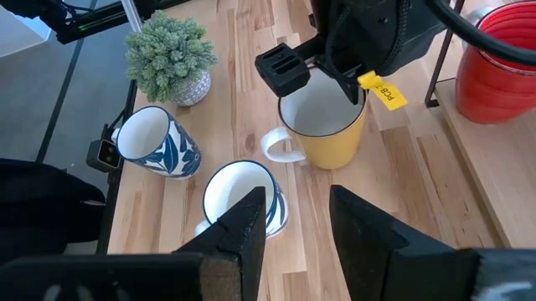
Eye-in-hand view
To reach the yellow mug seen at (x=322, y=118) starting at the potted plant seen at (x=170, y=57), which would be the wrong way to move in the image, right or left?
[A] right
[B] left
B
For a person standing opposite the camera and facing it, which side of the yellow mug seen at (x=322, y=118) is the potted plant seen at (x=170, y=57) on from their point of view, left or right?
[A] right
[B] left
A
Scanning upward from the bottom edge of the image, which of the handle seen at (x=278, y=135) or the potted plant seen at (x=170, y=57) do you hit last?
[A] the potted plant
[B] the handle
A
